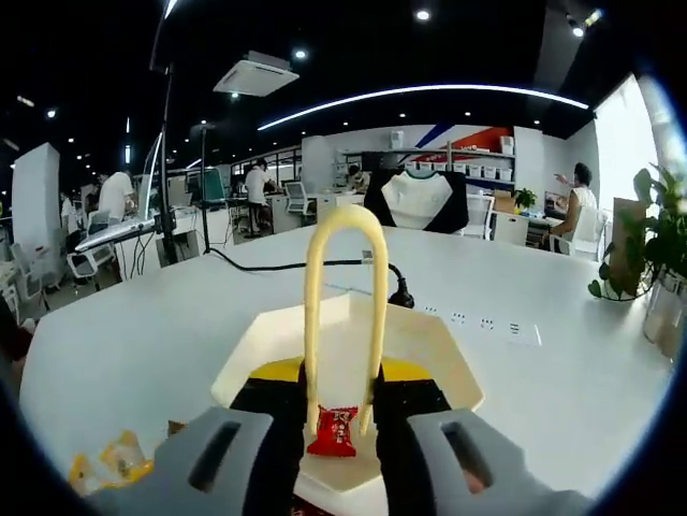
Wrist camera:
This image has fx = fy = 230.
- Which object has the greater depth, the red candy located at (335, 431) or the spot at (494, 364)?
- the spot at (494, 364)
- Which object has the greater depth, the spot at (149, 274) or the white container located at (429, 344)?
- the spot at (149, 274)
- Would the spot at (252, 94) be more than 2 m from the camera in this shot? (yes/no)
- yes
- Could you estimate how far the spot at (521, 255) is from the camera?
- 51.1 cm
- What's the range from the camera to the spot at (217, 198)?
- 152.0 cm
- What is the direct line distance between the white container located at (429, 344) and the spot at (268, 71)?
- 317.2 cm
